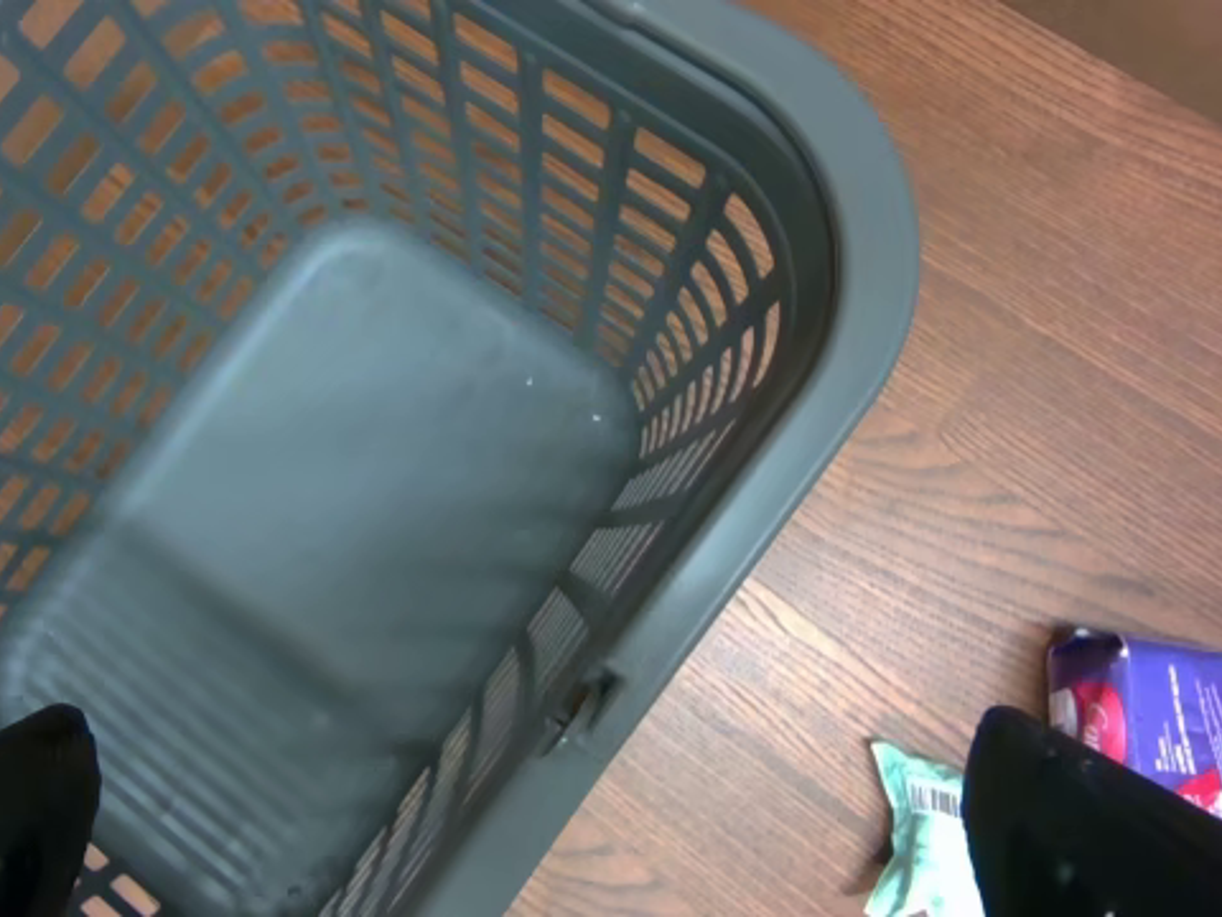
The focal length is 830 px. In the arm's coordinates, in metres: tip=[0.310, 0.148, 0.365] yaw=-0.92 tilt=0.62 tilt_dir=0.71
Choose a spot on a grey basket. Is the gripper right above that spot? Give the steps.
Grey basket: pixel (446, 258)
Going straight down, the gripper lands at: (542, 631)
Offset right in the image ≈ -0.054 m
Offset up in the image ≈ 0.207 m
Image right, in the arm's axes = (cos(yaw), sin(yaw)) = (cos(-0.92), sin(-0.92)) = (0.606, -0.796)
Image up, in the arm's axes = (-sin(yaw), cos(yaw)) = (0.796, 0.606)
Move = offset right · image right + offset up · image up = -0.054 · (0.606, -0.796) + 0.207 · (0.796, 0.606) = (0.132, 0.168) m
Target = tip + move = (0.310, 0.148) + (0.132, 0.168) = (0.442, 0.316) m
Length of the move = √(0.132² + 0.168²) = 0.214 m
Lined up (within 0.02 m)? 0.214 ≥ 0.02, so no
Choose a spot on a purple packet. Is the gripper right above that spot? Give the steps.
Purple packet: pixel (1205, 717)
Going straight down, the gripper lands at: (542, 631)
Offset right in the image ≈ 0.309 m
Offset up in the image ≈ -0.037 m
Image right, in the arm's axes = (cos(yaw), sin(yaw)) = (cos(-0.92), sin(-0.92)) = (0.606, -0.796)
Image up, in the arm's axes = (-sin(yaw), cos(yaw)) = (0.796, 0.606)
Move = offset right · image right + offset up · image up = 0.309 · (0.606, -0.796) + (-0.037) · (0.796, 0.606) = (0.158, -0.268) m
Target = tip + move = (0.310, 0.148) + (0.158, -0.268) = (0.468, -0.120) m
Length of the move = √(0.158² + (-0.268)²) = 0.311 m
Lined up (within 0.02 m)? 0.311 ≥ 0.02, so no
